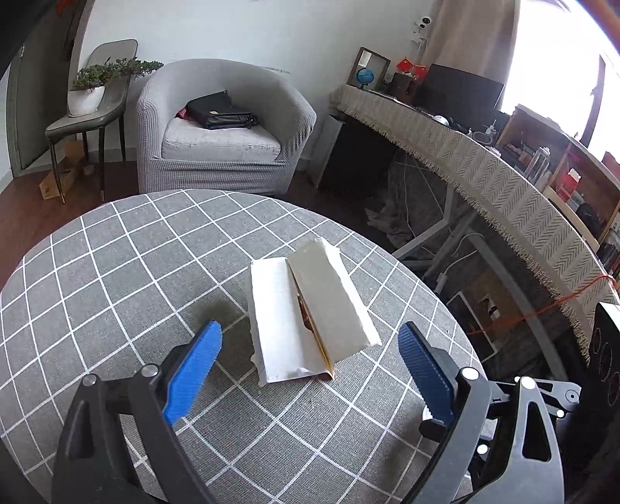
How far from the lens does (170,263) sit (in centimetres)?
16.7

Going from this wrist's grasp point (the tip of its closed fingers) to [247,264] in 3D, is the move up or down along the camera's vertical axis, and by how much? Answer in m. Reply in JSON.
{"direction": "up", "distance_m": 0.029}

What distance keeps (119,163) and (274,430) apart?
1660mm

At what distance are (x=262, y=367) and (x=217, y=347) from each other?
0.086ft

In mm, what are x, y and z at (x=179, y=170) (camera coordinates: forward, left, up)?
(747, 477, 321)

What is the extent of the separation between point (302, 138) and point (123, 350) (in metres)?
0.935

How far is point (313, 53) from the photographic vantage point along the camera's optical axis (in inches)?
40.14

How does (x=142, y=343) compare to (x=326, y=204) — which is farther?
(x=326, y=204)

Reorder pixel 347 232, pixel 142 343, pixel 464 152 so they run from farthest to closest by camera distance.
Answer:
pixel 464 152 → pixel 347 232 → pixel 142 343

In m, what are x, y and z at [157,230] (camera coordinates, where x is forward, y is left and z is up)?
(0.185, 0.138, 0.025)

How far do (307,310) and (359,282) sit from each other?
104 millimetres

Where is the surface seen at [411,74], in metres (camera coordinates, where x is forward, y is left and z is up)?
(1.114, -0.678, 1.201)

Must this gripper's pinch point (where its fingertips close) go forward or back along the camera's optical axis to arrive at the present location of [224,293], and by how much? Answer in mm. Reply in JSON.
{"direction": "forward", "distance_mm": 36}

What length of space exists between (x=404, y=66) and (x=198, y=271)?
1757mm

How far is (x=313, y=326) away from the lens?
0.406 feet

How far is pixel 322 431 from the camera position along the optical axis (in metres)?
0.116

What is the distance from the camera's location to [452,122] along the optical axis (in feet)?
2.471

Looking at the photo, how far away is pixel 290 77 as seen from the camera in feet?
3.646

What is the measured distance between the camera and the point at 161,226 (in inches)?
7.47

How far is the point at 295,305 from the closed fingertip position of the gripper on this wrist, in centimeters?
1.0

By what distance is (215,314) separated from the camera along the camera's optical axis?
0.152 meters

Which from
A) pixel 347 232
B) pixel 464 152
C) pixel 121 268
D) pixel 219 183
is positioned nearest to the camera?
pixel 121 268

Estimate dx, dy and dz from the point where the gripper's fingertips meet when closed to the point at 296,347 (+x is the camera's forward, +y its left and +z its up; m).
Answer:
(-0.014, 0.006, -0.012)

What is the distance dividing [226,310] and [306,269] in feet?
0.219

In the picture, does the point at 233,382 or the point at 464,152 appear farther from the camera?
the point at 464,152

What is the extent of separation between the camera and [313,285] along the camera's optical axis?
0.133 meters
